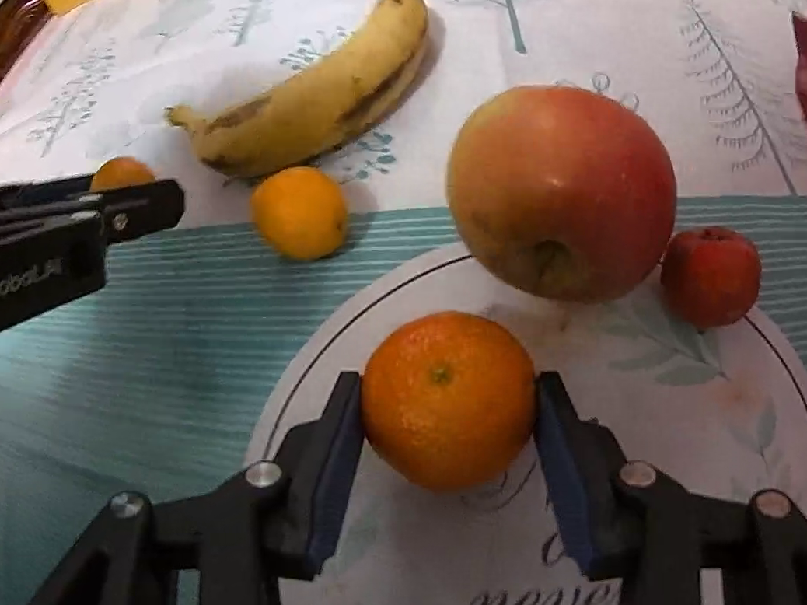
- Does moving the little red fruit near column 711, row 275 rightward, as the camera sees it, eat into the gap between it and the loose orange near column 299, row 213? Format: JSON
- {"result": "no"}
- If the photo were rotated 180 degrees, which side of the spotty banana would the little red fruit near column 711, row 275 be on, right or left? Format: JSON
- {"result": "left"}
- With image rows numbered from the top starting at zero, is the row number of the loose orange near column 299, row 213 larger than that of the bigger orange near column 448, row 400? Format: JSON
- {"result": "no"}
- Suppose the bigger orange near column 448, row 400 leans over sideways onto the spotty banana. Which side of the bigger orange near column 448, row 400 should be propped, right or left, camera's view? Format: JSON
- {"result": "left"}
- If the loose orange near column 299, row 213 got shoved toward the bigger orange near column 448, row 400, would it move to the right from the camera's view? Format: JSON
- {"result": "yes"}
